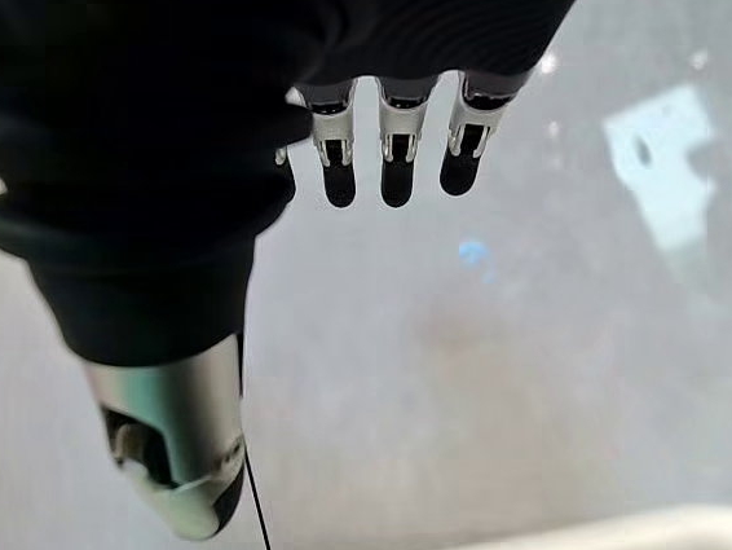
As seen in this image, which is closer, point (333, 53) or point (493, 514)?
point (333, 53)

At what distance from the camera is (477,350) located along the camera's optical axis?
38.1cm

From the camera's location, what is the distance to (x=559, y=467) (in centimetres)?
34.5

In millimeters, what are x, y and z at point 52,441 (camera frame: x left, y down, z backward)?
(511, 272, -643)

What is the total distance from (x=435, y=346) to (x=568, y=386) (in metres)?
0.118

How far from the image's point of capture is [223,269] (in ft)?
0.198

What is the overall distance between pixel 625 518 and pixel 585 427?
0.072m

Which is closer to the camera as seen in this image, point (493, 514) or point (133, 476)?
point (133, 476)

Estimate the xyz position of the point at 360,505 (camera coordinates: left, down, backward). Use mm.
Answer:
(6, 240, -416)

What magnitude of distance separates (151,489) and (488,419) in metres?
0.343

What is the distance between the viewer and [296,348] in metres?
0.464

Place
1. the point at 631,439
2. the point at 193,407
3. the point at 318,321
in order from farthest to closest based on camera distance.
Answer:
the point at 318,321 → the point at 631,439 → the point at 193,407

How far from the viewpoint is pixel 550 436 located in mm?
350

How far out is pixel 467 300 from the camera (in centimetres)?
38.9

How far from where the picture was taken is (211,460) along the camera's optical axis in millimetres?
87

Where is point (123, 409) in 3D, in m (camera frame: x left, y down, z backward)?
(0.039, 0.022, -0.065)

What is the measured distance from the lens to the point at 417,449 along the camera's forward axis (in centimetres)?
39.7

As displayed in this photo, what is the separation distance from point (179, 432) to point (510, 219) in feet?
1.175

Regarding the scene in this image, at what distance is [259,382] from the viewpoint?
0.483 metres

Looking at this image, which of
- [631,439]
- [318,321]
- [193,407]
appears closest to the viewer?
[193,407]

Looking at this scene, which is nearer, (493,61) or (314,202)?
(493,61)

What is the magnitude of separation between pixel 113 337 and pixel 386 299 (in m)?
0.372

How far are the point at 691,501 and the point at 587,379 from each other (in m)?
0.109
